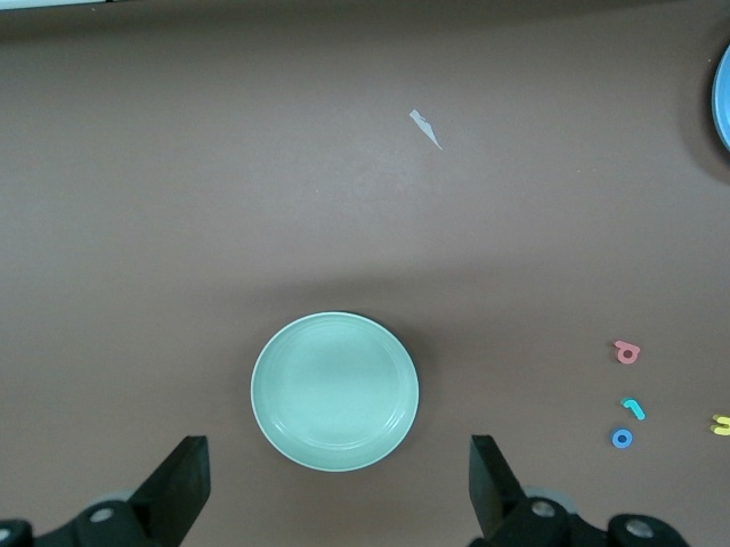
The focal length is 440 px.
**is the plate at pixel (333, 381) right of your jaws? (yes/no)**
No.

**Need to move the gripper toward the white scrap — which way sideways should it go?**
Right.

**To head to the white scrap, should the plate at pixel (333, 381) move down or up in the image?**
Up.

